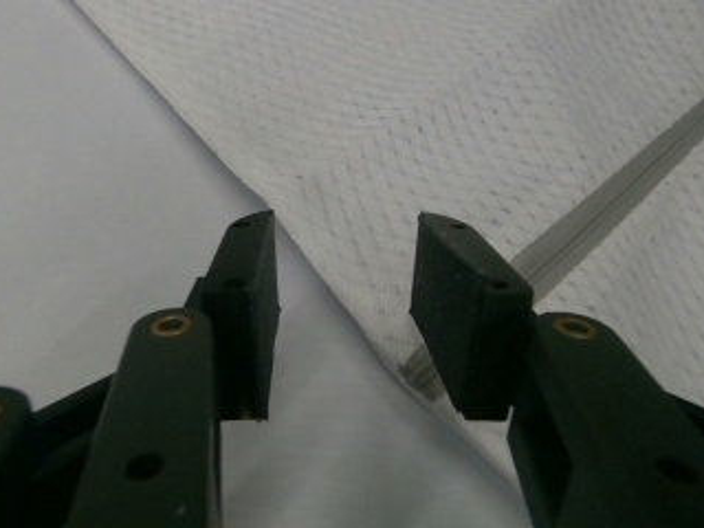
From the camera, how far is the surface at (535, 36)? In centimetres, please. Roughly is fine. Don't use digits.
Answer: Twenty-two centimetres
Measure the straight-line distance from the surface at (452, 84) to the surface at (535, 36). In centimetres, please. Roughly is fine. Don't use digits.
Answer: Five centimetres
What depth would a depth sensor at the camera report for the surface at (452, 84)? In centimetres, please. Roughly is fine. Don't use digits.
Answer: Twenty centimetres
